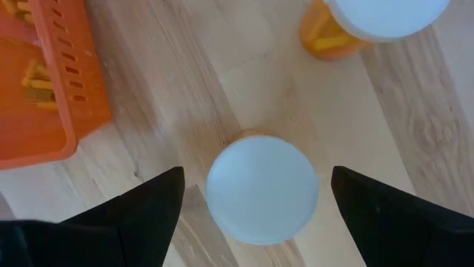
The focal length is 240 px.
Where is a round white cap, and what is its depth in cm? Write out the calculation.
Location: (262, 188)
Endpoints: (207, 182), (316, 198)
Size in the image = sqrt((316 - 207)**2 + (198 - 182)**2) = 110 px
Actual size ~ 4.4 cm
Distance = focal length * actual size / size in the image = 240 * 4.4 / 110 = 9.6 cm
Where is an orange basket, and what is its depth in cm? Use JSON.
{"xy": [41, 132], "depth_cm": 15.9}
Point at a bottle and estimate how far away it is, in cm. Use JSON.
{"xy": [344, 24], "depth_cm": 8.9}
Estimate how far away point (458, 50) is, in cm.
14.7
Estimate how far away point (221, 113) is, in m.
0.16
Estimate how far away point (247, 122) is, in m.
0.16
